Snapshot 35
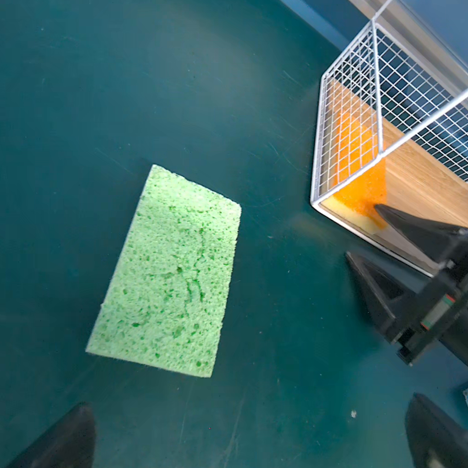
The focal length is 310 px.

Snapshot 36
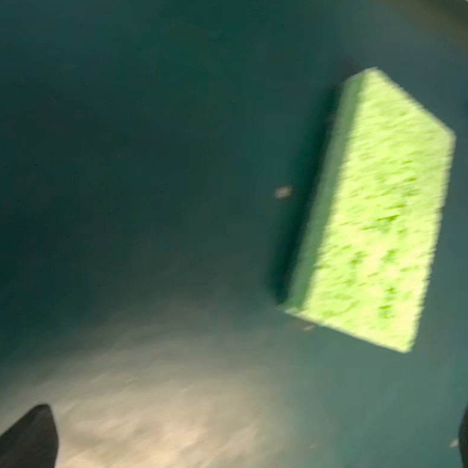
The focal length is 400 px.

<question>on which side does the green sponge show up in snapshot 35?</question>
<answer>left</answer>
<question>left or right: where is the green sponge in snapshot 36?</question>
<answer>right</answer>
